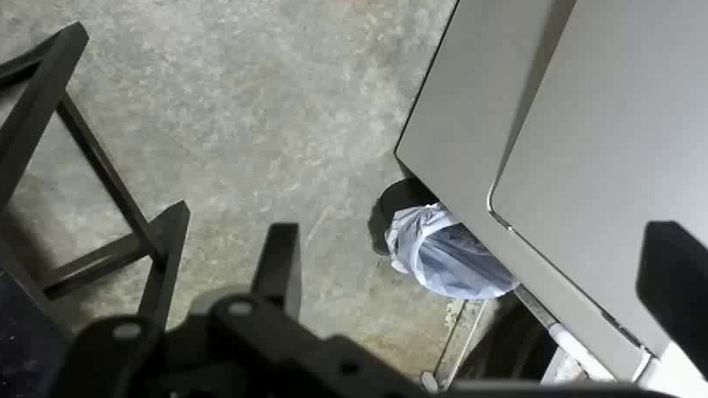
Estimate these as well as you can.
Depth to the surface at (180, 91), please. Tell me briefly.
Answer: Close to 1.27m.
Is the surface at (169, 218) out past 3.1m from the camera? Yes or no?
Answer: no
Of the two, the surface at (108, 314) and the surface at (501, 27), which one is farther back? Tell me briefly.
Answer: The surface at (108, 314) is the farther one.
